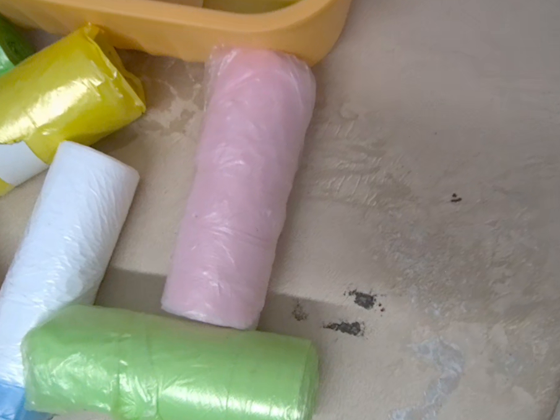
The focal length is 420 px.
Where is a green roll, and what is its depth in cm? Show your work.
Pixel: (172, 374)
Edges: (23, 356), (315, 403)
Span in pixels = √((315 - 23)² + (403 - 356)²) = 296 px
Actual span ≈ 14.5 cm
Depth = focal length × actual span / span in pixels = 420 × 14.5 / 296 = 20.6 cm
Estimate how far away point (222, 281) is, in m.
0.212
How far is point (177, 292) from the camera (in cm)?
21.5
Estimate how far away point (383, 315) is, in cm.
24.4
